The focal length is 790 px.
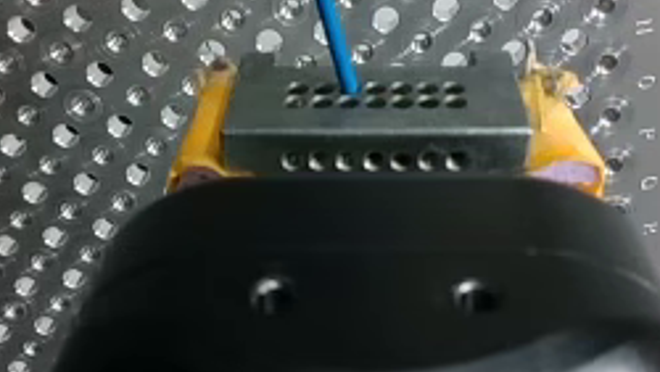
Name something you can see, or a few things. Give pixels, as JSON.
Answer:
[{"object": "dark grey connector", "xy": [373, 117]}]

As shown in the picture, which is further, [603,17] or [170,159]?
[170,159]

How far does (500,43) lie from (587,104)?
0.129ft

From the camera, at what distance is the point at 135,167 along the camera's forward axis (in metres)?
0.295

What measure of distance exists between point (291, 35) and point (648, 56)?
121mm

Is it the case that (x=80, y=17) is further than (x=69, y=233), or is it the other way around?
(x=69, y=233)

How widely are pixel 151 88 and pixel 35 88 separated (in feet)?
0.135

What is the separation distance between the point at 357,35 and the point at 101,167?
10.7 centimetres

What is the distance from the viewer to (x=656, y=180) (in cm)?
28.9

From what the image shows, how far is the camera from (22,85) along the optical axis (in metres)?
0.279

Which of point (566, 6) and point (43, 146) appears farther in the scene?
point (43, 146)

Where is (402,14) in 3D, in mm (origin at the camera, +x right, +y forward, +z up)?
(24, 260, 57)

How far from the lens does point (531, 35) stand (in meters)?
0.262

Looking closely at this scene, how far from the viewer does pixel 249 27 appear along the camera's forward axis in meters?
0.265

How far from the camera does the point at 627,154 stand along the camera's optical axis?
0.283 metres

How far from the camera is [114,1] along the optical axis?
0.262 metres

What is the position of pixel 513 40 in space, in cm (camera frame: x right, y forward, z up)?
(6.2, 26.4, 4.9)

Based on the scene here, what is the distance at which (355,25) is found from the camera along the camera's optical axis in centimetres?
26.3
